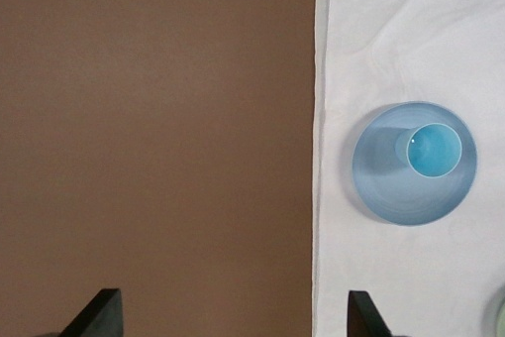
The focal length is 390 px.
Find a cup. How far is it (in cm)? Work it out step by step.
Position in the image: (430, 148)
Edge pixels: (400, 159), (461, 143)
Span in pixels = √((461 − 400)² + (159 − 143)²) = 63 px
True span ≈ 8.9 cm
Distance from the camera = focal length × true span ÷ span in pixels = 390 × 8.9 ÷ 63 = 55.1 cm
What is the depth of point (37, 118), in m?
0.627
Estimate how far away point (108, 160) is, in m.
0.634
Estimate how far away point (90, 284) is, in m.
0.663
